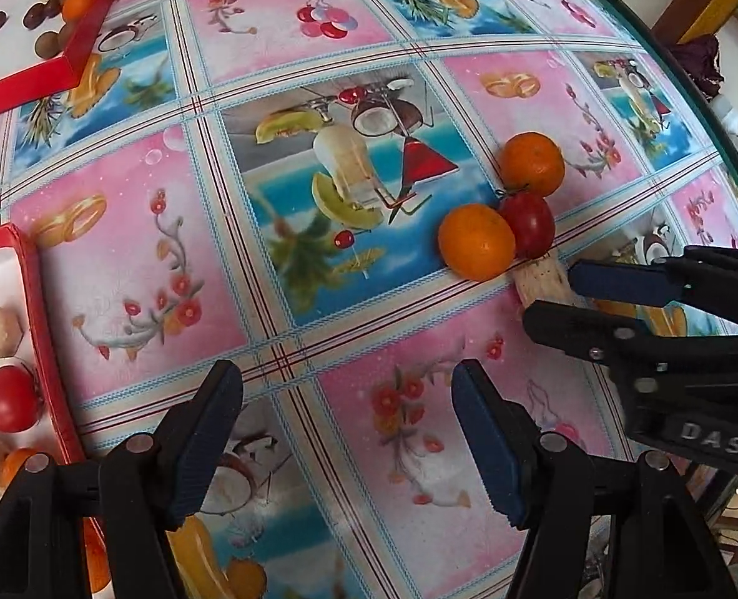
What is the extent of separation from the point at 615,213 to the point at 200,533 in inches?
11.43

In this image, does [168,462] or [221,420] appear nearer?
[168,462]

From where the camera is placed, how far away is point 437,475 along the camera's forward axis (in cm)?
15.6

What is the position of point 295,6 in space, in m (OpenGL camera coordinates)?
(-0.050, 0.207, -0.211)

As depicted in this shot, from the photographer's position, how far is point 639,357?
9.7 cm

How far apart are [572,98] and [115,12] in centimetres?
37.1

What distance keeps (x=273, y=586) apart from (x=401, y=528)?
0.063 m

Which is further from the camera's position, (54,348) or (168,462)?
(54,348)

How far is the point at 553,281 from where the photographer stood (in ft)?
0.522

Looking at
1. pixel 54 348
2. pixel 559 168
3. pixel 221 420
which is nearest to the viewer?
pixel 221 420

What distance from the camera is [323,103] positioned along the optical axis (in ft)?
0.628

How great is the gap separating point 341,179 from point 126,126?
130 millimetres

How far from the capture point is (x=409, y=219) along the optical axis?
7.21 inches

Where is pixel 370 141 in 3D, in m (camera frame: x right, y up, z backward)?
(0.001, 0.083, -0.190)

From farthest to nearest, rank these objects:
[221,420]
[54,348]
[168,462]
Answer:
[54,348], [221,420], [168,462]

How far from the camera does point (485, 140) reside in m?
0.203

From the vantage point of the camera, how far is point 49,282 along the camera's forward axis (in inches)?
5.75

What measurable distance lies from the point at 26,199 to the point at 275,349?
176 millimetres

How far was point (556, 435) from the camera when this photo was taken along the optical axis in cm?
8.1

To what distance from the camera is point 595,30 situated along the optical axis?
0.898 ft

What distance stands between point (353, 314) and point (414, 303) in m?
0.028

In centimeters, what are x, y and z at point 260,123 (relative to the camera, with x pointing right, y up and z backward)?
(-5.7, 9.3, -18.3)
